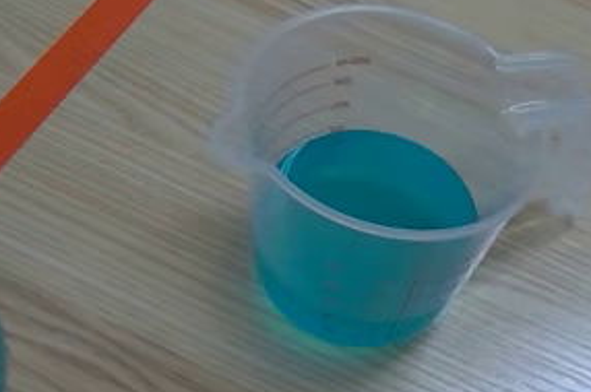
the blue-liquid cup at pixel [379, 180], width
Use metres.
Around 0.106 metres.
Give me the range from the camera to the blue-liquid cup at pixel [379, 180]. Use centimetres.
Around 29.0 centimetres.
